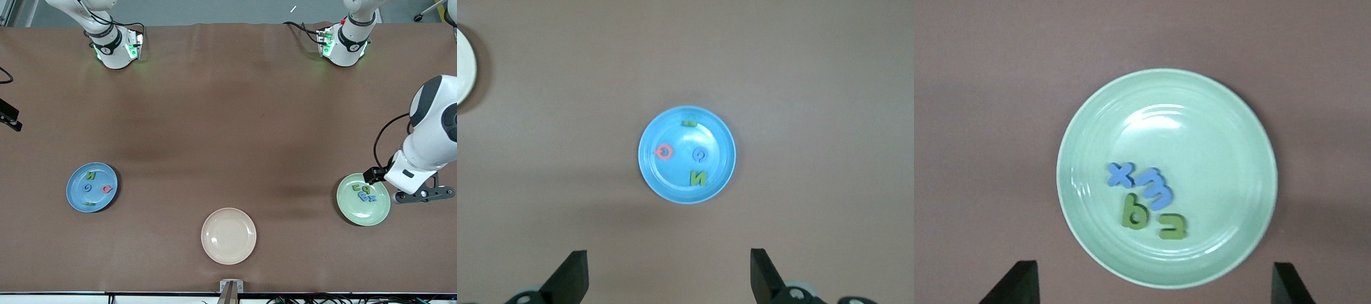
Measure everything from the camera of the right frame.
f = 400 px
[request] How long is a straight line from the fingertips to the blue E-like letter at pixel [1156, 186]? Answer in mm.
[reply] Distance from the claw tips to the blue E-like letter at pixel [1156, 186] is estimated at 209 mm.
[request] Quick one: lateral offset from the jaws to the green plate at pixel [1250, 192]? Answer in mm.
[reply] The left/right displacement of the green plate at pixel [1250, 192] relative to the tool tip is 74 mm to the right.
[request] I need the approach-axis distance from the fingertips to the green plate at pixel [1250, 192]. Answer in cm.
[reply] Moving straight along its axis, the tool tip reaches the level of the green plate at pixel [1250, 192] after 19.6 cm.
